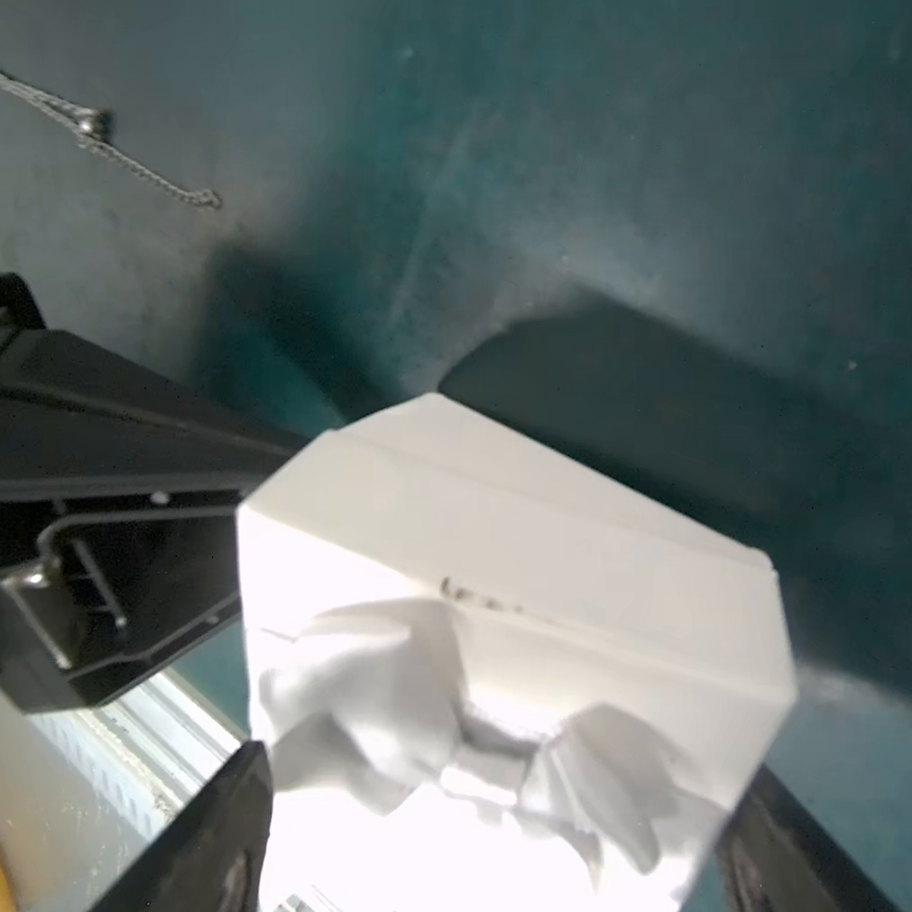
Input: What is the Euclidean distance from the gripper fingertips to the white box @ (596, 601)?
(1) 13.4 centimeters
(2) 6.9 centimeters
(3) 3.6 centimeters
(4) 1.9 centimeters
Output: 3
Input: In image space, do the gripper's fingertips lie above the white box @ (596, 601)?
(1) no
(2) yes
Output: 1
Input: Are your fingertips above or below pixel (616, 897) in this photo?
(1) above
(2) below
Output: 1
